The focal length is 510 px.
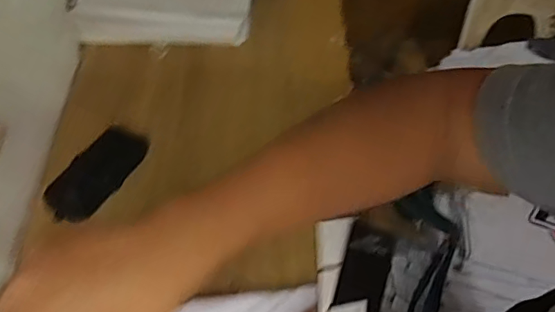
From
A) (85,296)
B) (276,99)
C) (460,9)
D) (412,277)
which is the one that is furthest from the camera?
(460,9)

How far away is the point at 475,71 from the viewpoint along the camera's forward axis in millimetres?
316

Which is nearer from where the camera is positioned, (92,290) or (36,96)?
(92,290)

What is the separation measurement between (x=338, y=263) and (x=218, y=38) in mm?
363

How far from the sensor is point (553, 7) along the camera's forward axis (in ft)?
2.959

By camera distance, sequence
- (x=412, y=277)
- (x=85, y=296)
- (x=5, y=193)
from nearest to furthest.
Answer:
(x=85, y=296) → (x=5, y=193) → (x=412, y=277)

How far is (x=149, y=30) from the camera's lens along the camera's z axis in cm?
63.0

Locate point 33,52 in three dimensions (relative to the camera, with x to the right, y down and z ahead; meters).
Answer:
(-0.298, -0.126, 0.609)

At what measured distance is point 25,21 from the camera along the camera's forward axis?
0.607 meters

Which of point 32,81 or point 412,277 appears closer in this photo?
point 32,81

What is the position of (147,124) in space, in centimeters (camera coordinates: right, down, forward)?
(-15.4, -3.7, 60.2)

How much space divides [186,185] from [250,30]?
0.215 m

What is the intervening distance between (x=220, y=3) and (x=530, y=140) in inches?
18.35

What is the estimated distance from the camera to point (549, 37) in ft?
3.049

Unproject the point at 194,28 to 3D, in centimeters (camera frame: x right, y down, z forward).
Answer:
(-10.4, -15.9, 62.7)

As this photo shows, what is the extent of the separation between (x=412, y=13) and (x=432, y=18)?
0.047m

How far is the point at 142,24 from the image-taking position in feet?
2.067

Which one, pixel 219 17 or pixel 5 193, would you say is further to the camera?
pixel 219 17

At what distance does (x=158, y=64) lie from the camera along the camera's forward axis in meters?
0.627

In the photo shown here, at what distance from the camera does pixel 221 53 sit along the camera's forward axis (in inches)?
24.38

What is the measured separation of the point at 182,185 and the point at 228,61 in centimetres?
17.1

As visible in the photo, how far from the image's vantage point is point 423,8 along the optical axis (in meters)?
1.126

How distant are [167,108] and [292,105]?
0.150 m
